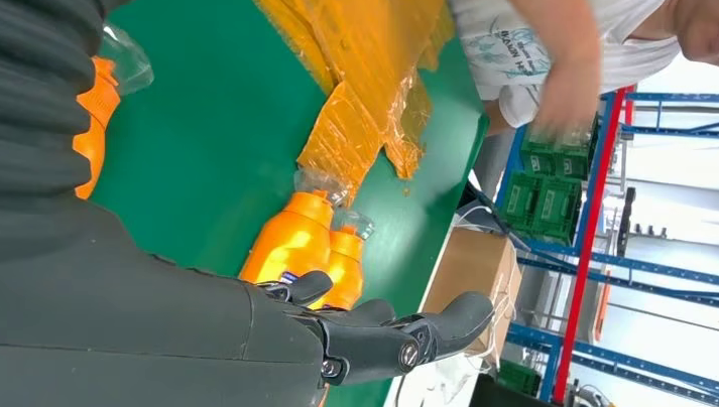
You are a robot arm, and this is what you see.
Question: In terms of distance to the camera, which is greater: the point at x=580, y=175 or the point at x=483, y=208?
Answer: The point at x=580, y=175

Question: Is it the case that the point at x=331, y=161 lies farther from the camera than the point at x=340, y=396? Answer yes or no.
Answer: No

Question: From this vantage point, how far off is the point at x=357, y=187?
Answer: Around 557 millimeters

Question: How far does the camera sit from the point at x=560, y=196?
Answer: Around 2365 millimeters

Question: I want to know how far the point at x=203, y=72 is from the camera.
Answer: Around 368 millimeters

